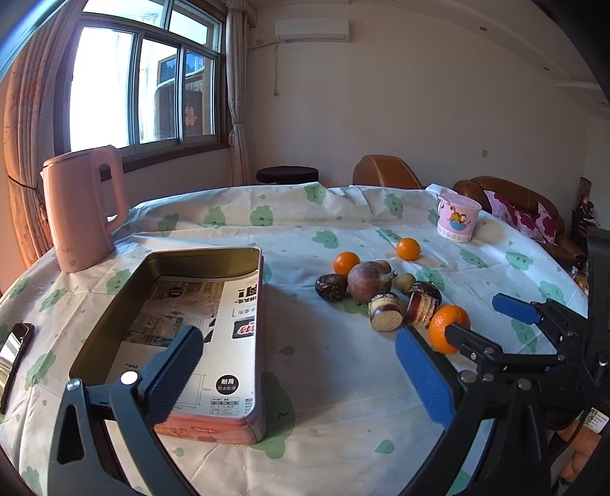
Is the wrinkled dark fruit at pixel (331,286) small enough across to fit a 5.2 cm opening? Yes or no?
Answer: yes
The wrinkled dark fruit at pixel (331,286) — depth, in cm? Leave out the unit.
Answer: 24.4
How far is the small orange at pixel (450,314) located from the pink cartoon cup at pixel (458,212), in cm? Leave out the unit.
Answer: 31.2
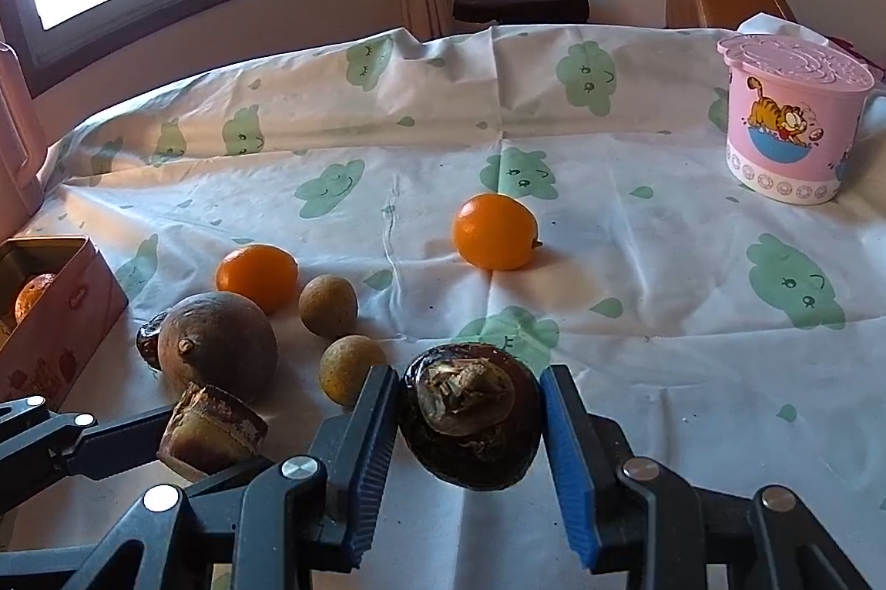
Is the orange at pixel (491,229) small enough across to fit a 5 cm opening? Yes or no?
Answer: yes
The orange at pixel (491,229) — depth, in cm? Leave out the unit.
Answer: 20.8
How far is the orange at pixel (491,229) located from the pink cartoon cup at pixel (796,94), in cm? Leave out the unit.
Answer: 18.1
